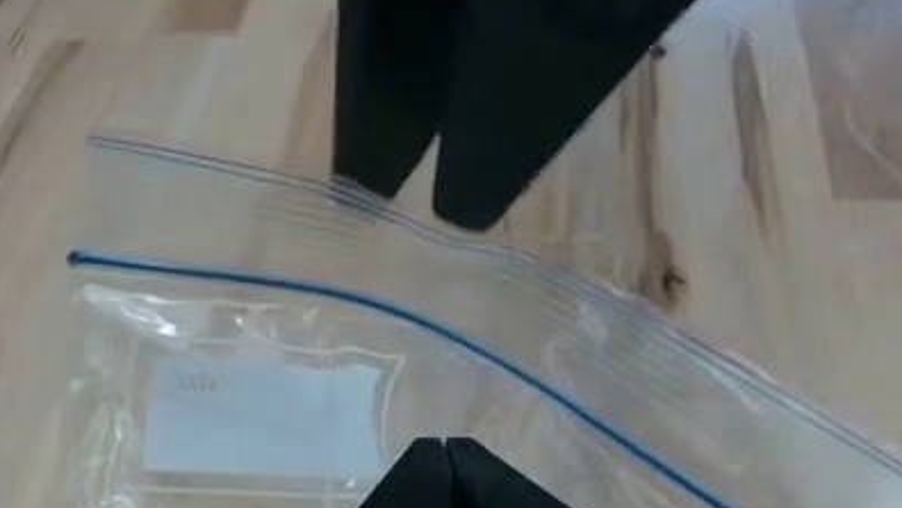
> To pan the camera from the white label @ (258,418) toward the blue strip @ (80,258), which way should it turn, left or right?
left
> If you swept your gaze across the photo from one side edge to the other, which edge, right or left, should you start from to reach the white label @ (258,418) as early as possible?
left
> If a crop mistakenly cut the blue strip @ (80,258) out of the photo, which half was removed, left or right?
left
